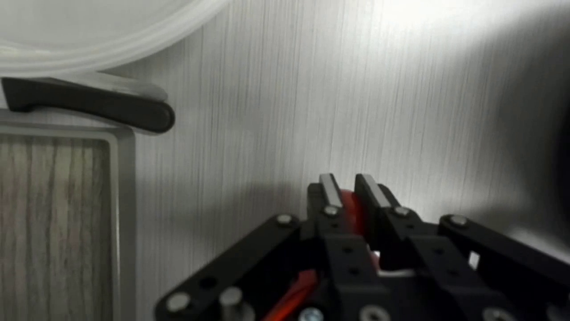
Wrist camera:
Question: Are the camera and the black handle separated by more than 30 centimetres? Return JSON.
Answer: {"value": false}

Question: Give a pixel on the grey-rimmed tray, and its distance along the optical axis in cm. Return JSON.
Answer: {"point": [124, 214], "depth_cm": 19.9}

